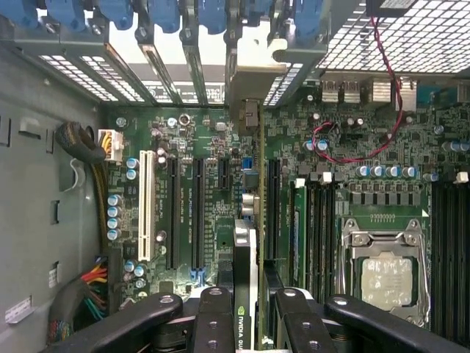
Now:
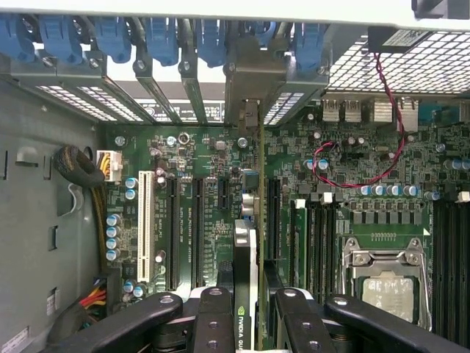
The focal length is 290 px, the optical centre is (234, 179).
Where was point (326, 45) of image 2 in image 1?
[325, 14]
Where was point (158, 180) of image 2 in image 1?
[159, 160]
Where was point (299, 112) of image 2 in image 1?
[298, 91]
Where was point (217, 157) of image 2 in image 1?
[218, 138]
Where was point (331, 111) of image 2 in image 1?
[330, 92]
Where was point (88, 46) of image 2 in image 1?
[91, 13]
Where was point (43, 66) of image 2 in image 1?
[46, 33]
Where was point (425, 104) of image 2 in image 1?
[424, 85]
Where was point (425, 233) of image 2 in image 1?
[424, 214]
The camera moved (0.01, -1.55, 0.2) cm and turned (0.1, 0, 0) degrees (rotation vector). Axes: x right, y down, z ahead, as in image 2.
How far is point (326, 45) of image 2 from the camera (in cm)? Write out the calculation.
Same point in image 1: (325, 14)
Lens distortion: small
With the camera's turn undone = (325, 14) rotated by (-0.1, 0, 0) degrees = (325, 15)
Parallax in y = 15 - 45 = -30 px
Pixels from centre = 15 - 179 = -164 px
Depth = (focal length * move down - pixels from centre * move ahead) / parallax = (290 * (-1.55) - (-164) * 0.2) / (-30) = (-449.5 - (-32.8)) / (-30) = -416.7 / (-30) = 13.9 cm
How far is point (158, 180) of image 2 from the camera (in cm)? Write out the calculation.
Same point in image 1: (159, 160)
Lens distortion: small
With the camera's turn undone = (159, 160) rotated by (-0.1, 0, 0) degrees = (159, 161)
Parallax in y = 161 - 180 = -19 px
Pixels from centre = 161 - 179 = -18 px
Depth = (focal length * move down - pixels from centre * move ahead) / parallax = (290 * (-1.55) - (-18) * 0.2) / (-19) = (-449.5 - (-3.6)) / (-19) = -445.9 / (-19) = 23.5 cm
